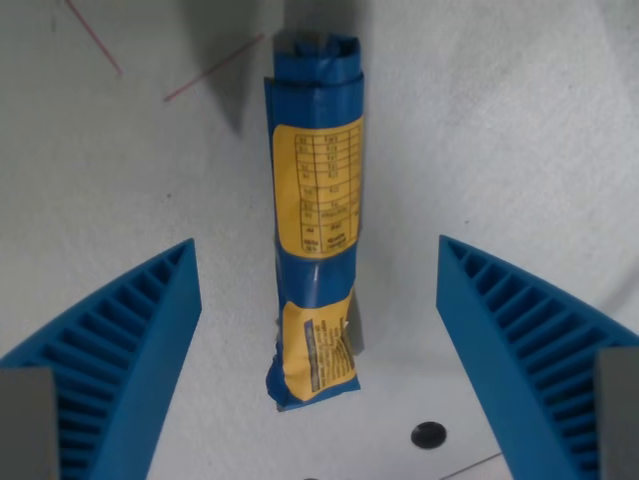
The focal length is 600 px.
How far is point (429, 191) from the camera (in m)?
0.250
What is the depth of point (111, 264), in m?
0.260
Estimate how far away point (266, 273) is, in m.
0.265
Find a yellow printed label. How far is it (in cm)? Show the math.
Pixel: (316, 162)
Opposite edges: (275, 188), (359, 188)
Size in the image = 359 − 275 = 84 px
Physical size ≈ 3.1 cm
Depth = focal length × physical size / size in the image = 600 × 3.1 / 84 = 22.1 cm
